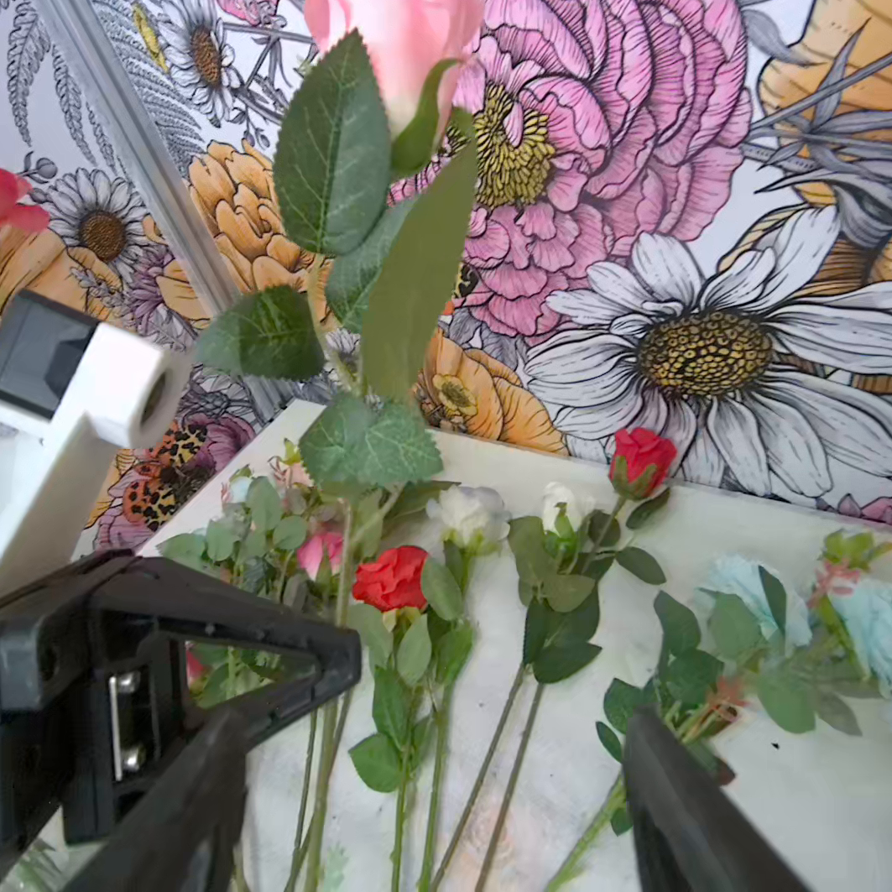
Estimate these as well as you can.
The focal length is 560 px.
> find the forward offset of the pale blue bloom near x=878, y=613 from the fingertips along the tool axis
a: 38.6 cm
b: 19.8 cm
b
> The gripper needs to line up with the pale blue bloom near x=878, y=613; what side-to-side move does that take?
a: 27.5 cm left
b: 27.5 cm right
b
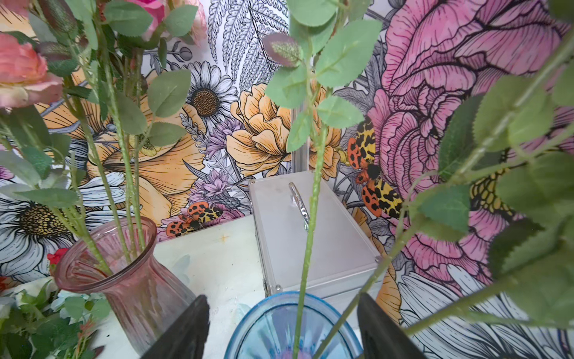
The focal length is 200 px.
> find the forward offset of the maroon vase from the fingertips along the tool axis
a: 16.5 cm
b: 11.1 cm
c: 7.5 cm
b
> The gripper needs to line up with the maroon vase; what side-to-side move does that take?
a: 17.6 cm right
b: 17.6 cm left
b
